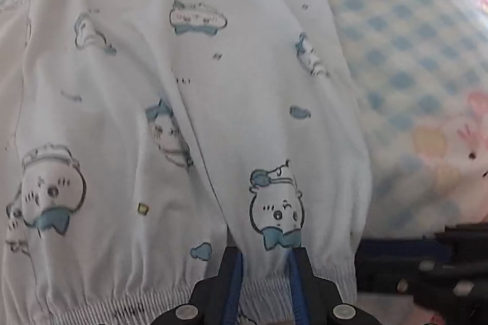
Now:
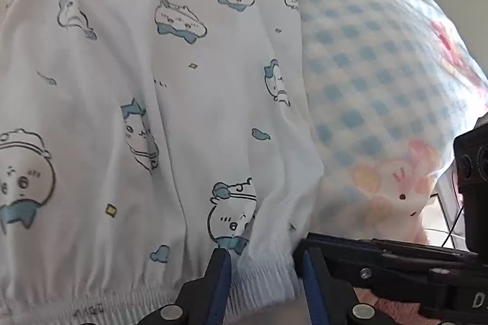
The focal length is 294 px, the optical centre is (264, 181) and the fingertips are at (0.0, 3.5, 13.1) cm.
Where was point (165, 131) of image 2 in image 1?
[192, 125]
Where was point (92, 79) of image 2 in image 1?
[113, 89]
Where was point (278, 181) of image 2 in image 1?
[324, 159]
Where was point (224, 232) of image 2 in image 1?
[269, 222]
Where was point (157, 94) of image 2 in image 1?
[180, 92]
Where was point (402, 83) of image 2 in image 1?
[446, 34]
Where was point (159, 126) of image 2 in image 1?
[186, 122]
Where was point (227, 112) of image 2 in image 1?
[259, 96]
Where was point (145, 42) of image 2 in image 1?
[162, 44]
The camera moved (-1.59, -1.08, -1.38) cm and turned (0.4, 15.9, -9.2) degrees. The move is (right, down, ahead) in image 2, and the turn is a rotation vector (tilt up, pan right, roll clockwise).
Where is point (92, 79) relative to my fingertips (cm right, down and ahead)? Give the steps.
Match in image 1: (113, 89)
Lens distortion: too large to triangulate
Estimated depth: about 11.6 cm
Right of the camera: about -8.2 cm
Down from the camera: about -4.9 cm
From the fingertips = (right, down, depth) - fingertips = (-8.2, -4.9, 11.6) - (0.0, 3.5, 13.1) = (-8.2, -8.4, -1.5) cm
Between the fingers? no
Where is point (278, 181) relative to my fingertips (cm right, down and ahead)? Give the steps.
Match in image 1: (324, 159)
Lens distortion: small
Corrected for the turn = (324, 159) rotated by (-0.4, -15.9, 9.2) degrees = (244, 165)
Disparity in x = 244 - 278 = -34 px
Pixels from centre = 244 - 264 = -20 px
Depth = (focal length * move right - pixels from centre * move ahead) / disparity = (294 * (-1.59) - (-20) * (-1.38)) / (-34) = (-467.46 - 27.6) / (-34) = -495.06 / (-34) = 14.6 cm
Right of the camera = (x - centre x) * depth / focal length = (278 - 264) * 14.6 / 294 = 0.7 cm
Down from the camera = (y - centre y) * depth / focal length = (181 - 181) * 14.6 / 294 = 0.0 cm
From the fingertips = (right, down, depth) - fingertips = (0.7, 0.0, 14.6) - (0.0, 3.5, 13.1) = (0.7, -3.5, 1.5) cm
Between the fingers? no
